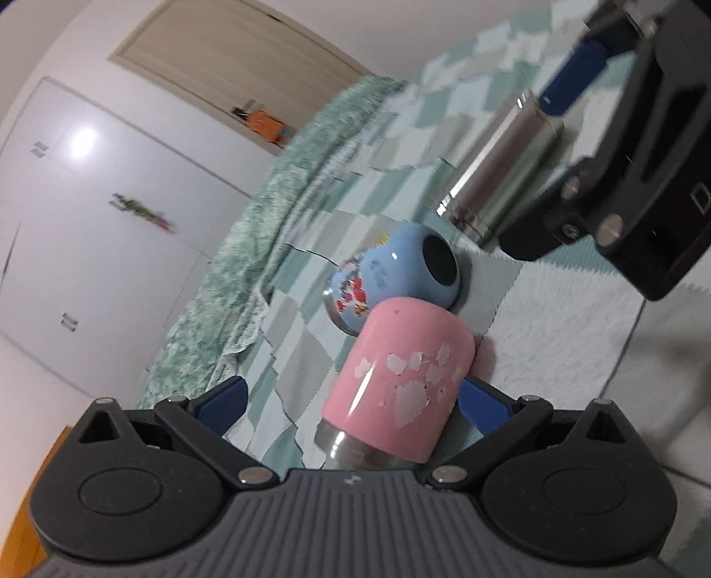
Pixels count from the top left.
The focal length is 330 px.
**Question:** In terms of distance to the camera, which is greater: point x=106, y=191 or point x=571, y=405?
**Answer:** That would be point x=106, y=191.

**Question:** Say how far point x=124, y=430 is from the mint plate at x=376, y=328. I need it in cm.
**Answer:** I can't see the mint plate here.

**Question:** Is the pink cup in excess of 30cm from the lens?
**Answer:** No.

